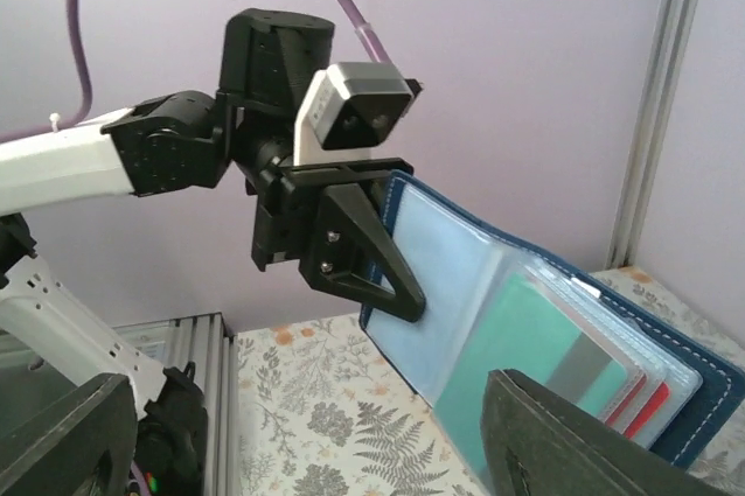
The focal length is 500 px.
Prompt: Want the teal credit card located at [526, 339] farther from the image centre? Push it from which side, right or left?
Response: left

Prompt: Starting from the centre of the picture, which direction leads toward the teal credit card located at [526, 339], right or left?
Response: right

